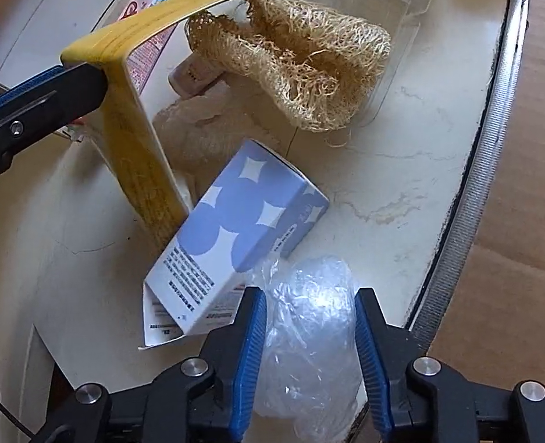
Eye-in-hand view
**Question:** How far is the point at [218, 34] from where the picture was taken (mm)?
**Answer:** ~161 mm

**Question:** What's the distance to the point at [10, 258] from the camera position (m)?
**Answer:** ~0.342 m

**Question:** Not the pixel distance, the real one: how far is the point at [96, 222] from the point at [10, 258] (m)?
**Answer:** ~0.199 m

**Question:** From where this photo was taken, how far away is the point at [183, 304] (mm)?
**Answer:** ~150 mm

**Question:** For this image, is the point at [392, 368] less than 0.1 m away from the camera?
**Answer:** Yes

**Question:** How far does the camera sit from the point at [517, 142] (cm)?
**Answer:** ~12.5 cm

